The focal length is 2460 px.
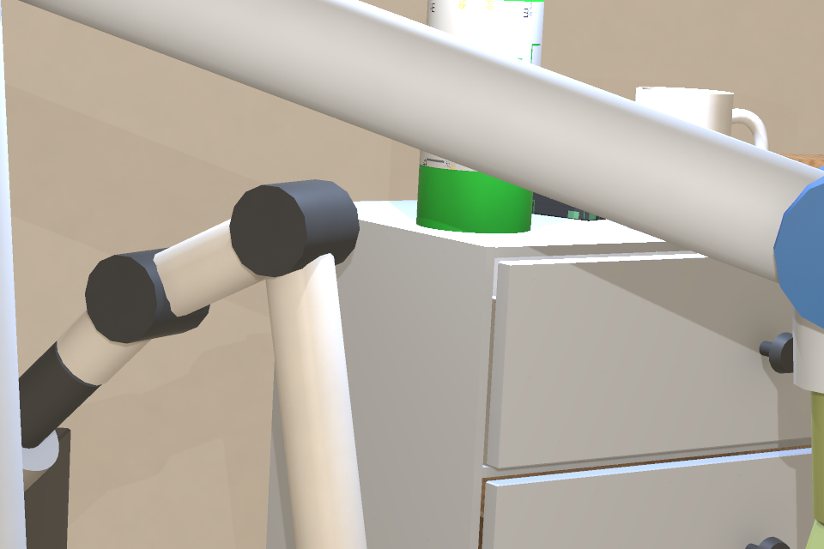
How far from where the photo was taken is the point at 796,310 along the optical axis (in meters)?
1.206

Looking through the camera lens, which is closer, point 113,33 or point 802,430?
point 113,33

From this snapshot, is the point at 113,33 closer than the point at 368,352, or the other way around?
the point at 113,33

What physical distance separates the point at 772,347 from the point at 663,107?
0.174 meters

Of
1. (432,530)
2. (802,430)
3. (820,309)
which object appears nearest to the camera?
(820,309)

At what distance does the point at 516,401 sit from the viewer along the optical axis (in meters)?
1.530

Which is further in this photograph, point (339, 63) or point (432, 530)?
point (432, 530)

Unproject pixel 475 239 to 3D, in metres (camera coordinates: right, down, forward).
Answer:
(0.040, -0.022, 1.553)

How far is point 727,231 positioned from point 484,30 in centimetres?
39.0

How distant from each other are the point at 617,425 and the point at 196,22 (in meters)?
0.466

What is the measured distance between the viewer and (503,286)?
1.518 meters

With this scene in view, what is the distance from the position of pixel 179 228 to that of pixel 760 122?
2.908 metres

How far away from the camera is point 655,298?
1584 millimetres

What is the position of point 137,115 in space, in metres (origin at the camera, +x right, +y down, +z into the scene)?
(-0.498, -0.289, 4.468)

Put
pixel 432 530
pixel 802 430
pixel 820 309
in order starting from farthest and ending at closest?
pixel 802 430
pixel 432 530
pixel 820 309

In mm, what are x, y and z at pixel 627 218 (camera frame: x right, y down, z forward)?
(109, -28, 1240)

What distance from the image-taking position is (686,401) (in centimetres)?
161.2

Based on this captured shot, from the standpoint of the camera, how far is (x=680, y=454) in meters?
1.632

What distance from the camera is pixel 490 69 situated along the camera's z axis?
1.240 meters

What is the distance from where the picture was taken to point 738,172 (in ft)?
4.008

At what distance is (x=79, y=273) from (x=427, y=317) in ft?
9.799

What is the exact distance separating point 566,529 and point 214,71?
1.460ft

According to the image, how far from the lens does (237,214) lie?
1.504 m
